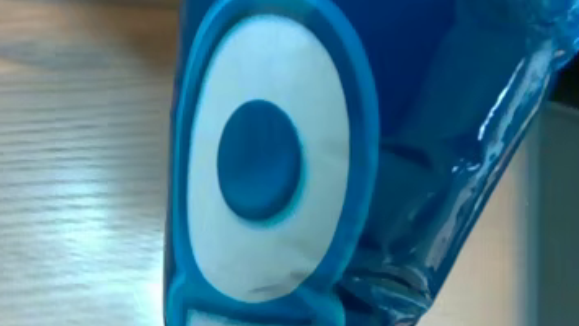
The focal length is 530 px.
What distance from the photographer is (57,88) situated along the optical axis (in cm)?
16.1

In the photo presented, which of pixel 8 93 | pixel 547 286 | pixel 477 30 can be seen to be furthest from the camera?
pixel 547 286

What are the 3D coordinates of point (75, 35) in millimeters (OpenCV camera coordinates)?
(-65, -39, 157)

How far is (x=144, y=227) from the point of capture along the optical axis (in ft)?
0.60

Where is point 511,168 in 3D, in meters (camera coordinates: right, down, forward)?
(0.086, 0.002, 0.208)

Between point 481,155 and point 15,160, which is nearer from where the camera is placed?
point 481,155

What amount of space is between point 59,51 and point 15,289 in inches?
3.31

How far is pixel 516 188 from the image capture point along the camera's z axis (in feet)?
0.69

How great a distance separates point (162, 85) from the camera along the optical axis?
0.550 feet

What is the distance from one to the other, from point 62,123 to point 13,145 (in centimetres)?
1.7

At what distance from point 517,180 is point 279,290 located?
0.18m

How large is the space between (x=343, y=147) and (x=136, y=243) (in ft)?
0.48

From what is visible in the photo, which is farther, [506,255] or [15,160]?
[506,255]

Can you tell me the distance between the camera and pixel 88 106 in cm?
16.5

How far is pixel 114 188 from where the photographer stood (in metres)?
0.17

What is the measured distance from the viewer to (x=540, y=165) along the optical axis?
192mm

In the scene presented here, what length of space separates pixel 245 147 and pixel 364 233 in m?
0.01

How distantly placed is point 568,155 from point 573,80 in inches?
0.96

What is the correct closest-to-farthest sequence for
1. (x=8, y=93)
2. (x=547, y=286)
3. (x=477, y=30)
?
1. (x=477, y=30)
2. (x=8, y=93)
3. (x=547, y=286)

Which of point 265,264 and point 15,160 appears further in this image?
point 15,160

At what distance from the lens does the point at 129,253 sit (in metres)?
0.18

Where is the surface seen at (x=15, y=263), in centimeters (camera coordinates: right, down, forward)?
(-9.3, 3.4, 17.6)

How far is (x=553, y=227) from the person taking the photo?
193mm
